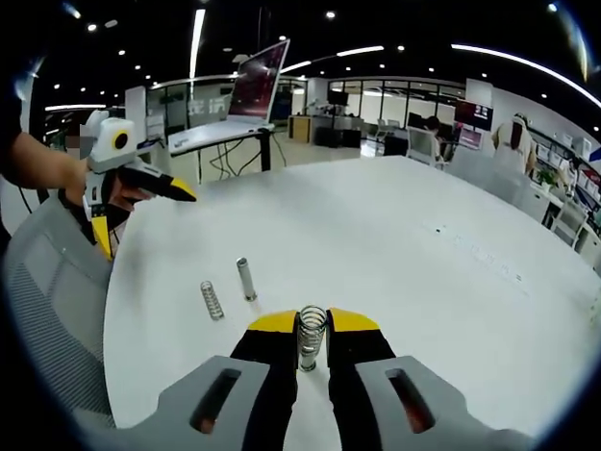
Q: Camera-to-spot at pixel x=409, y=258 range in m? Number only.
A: 0.29
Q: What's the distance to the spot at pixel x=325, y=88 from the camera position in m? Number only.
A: 5.25
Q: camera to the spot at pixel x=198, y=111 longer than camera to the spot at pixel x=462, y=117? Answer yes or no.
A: Yes
